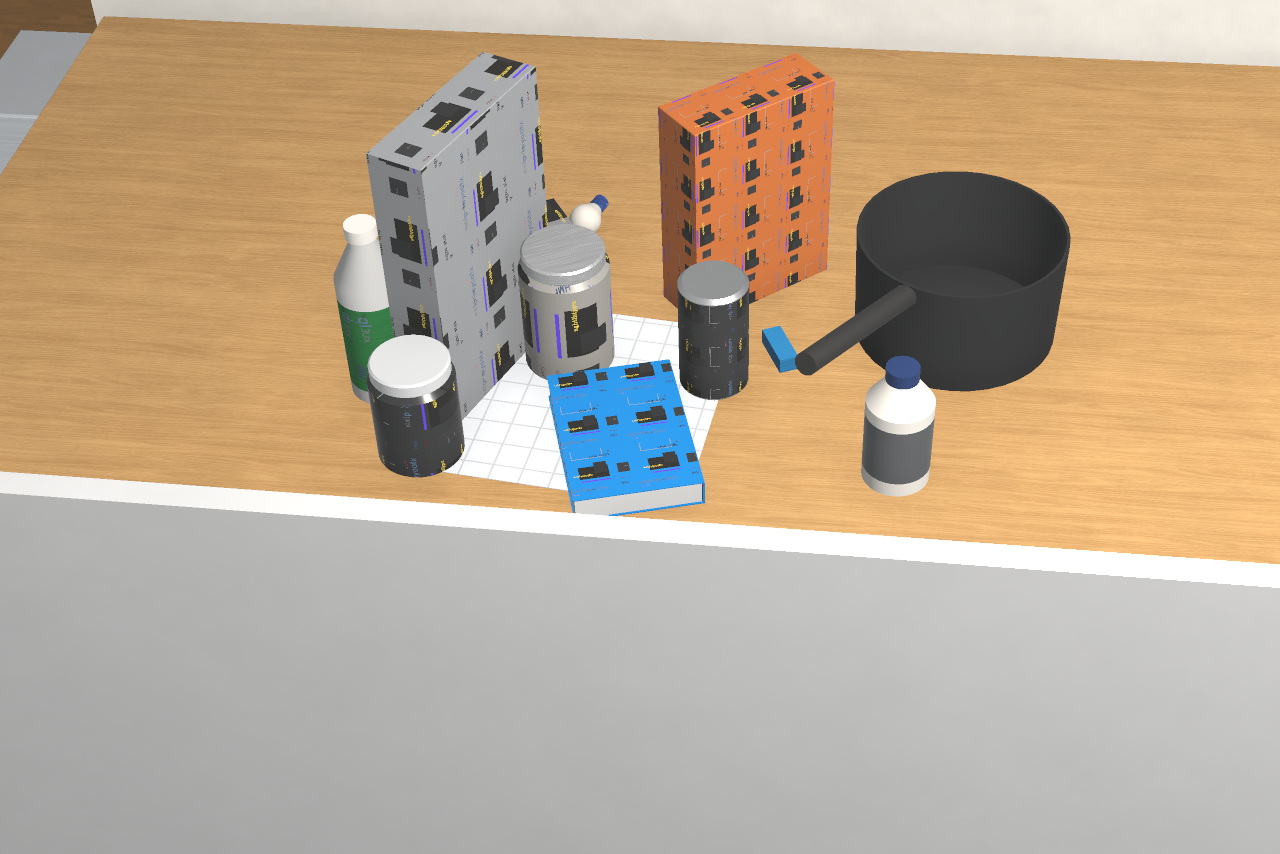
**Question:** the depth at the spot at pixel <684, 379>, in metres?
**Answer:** 1.85 m

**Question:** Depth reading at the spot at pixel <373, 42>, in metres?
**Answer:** 2.35 m

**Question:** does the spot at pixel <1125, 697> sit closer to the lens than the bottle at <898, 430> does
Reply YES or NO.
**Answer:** YES

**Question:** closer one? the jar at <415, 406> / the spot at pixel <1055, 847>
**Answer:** the spot at pixel <1055, 847>

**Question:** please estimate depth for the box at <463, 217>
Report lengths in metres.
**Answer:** 1.72 m

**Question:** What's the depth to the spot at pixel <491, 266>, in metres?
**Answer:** 1.79 m

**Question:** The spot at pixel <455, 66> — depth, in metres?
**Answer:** 2.31 m

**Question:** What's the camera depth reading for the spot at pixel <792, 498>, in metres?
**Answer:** 1.75 m

